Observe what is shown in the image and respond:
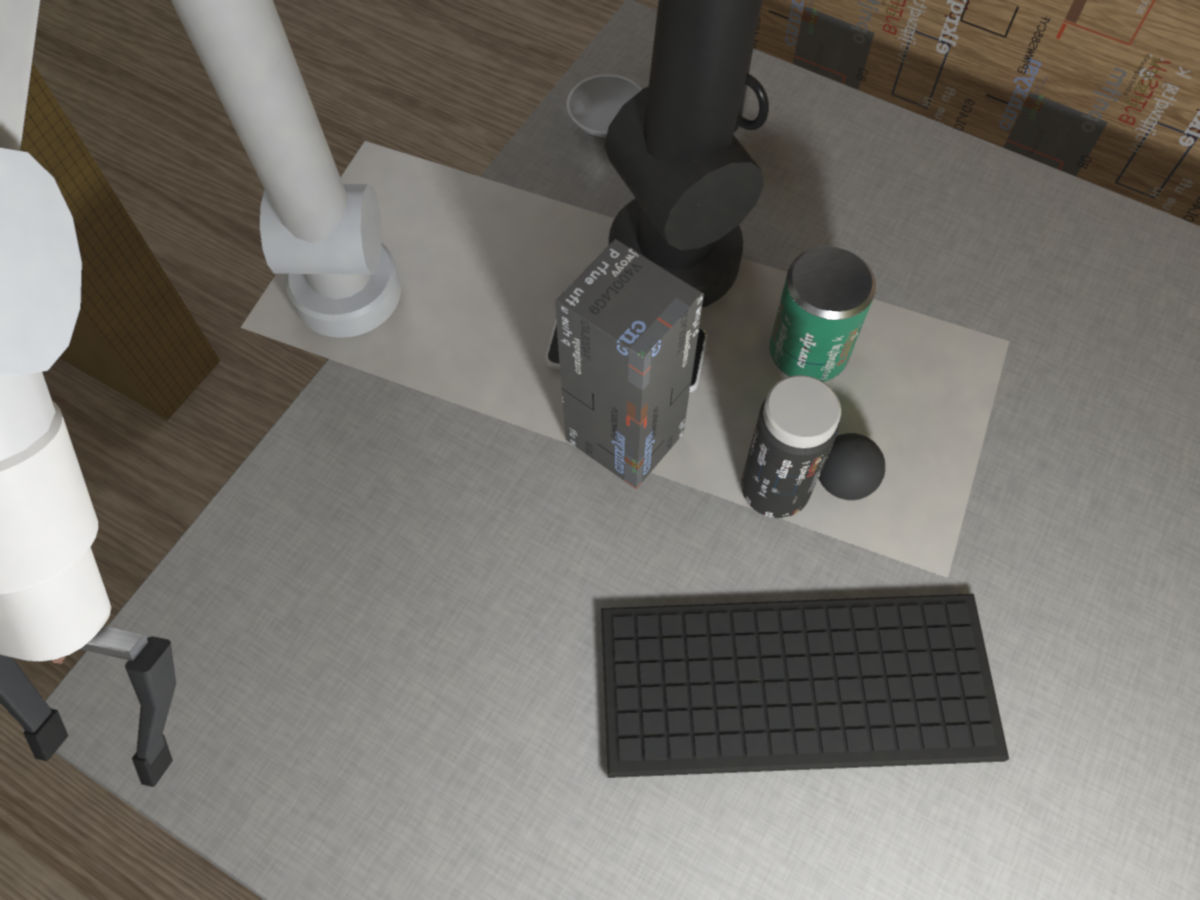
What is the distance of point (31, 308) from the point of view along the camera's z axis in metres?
0.36

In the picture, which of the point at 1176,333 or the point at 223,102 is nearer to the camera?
the point at 223,102

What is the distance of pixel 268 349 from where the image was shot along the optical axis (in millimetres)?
2049

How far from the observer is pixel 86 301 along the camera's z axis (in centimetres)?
164.7

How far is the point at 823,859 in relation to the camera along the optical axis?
0.75m

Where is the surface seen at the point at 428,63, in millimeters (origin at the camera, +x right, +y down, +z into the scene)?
(-402, -906, 2407)

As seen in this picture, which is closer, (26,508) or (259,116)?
(26,508)

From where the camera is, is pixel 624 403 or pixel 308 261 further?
pixel 308 261

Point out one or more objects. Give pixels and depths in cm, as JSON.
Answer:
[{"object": "box", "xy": [626, 360], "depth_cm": 71.5}, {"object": "bowl", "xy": [599, 101], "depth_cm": 108.5}]

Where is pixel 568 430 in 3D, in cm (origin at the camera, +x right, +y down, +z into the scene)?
(-2.7, -1.7, 88.5)

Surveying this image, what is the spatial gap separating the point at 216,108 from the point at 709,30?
195.1cm

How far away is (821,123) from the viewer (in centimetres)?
107.5

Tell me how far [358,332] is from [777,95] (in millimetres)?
513

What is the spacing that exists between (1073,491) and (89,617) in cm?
76.5

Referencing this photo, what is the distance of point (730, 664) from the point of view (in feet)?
2.62

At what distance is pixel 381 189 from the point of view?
103.8 centimetres

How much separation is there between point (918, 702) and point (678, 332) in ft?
1.11

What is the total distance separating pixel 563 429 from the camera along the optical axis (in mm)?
911
